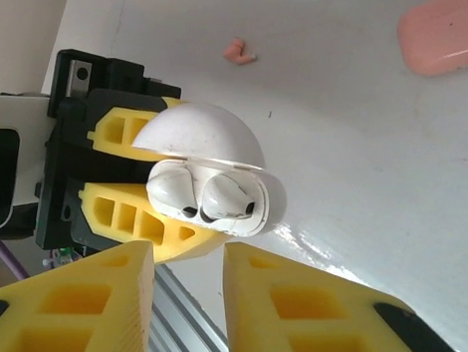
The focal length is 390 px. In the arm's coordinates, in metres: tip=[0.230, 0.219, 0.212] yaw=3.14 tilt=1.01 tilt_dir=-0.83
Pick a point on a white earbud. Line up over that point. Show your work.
White earbud: at (170, 188)
Spot straight below the gripper: (439, 225)
Offset right in the image ≈ -0.028 m
Offset up in the image ≈ 0.018 m
Image right, in the arm's axes = (cos(yaw), sin(yaw)) = (cos(3.14), sin(3.14)) = (-1.000, 0.002)
Image up, in the arm's axes = (-sin(yaw), cos(yaw)) = (-0.002, -1.000)
Move = offset right · image right + offset up · image up = -0.028 · (-1.000, 0.002) + 0.018 · (-0.002, -1.000) = (0.028, -0.018) m
Goal = tip + move = (0.230, 0.219) + (0.028, -0.018) = (0.258, 0.201) m
Distance to move = √(0.028² + (-0.018)²) = 0.033 m
Lined up to begin with (within 0.02 m)? 0.033 ≥ 0.02, so no
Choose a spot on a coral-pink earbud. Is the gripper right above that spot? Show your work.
Coral-pink earbud: at (235, 54)
Spot straight below the gripper: (439, 225)
Offset right in the image ≈ -0.142 m
Offset up in the image ≈ 0.144 m
Image right, in the arm's axes = (cos(yaw), sin(yaw)) = (cos(3.14), sin(3.14)) = (-1.000, 0.002)
Image up, in the arm's axes = (-sin(yaw), cos(yaw)) = (-0.002, -1.000)
Move = offset right · image right + offset up · image up = -0.142 · (-1.000, 0.002) + 0.144 · (-0.002, -1.000) = (0.142, -0.144) m
Goal = tip + move = (0.230, 0.219) + (0.142, -0.144) = (0.372, 0.075) m
Distance to move = √(0.142² + (-0.144)²) = 0.202 m
Lined up (within 0.02 m)? 0.202 ≥ 0.02, so no
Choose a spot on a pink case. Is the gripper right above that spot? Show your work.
Pink case: at (451, 33)
Spot straight below the gripper: (439, 225)
Offset right in the image ≈ 0.024 m
Offset up in the image ≈ 0.105 m
Image right, in the arm's axes = (cos(yaw), sin(yaw)) = (cos(3.14), sin(3.14)) = (-1.000, 0.002)
Image up, in the arm's axes = (-sin(yaw), cos(yaw)) = (-0.002, -1.000)
Move = offset right · image right + offset up · image up = 0.024 · (-1.000, 0.002) + 0.105 · (-0.002, -1.000) = (-0.024, -0.105) m
Goal = tip + move = (0.230, 0.219) + (-0.024, -0.105) = (0.206, 0.114) m
Distance to move = √((-0.024)² + (-0.105)²) = 0.108 m
Lined up (within 0.02 m)? 0.108 ≥ 0.02, so no
